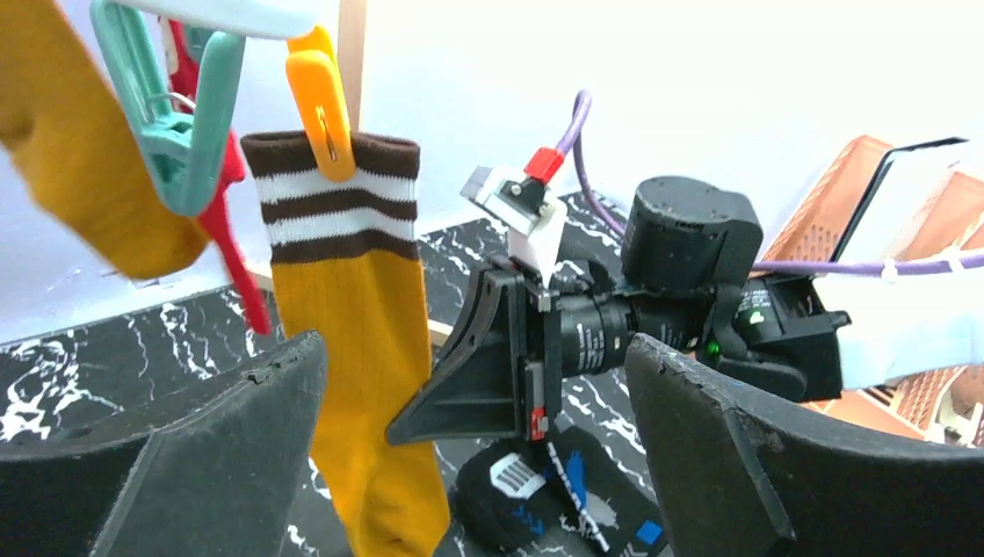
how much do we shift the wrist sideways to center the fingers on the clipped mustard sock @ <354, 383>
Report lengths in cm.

Left 6.8 centimeters.

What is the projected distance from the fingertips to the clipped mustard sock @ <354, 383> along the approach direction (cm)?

Around 5.2 centimeters.

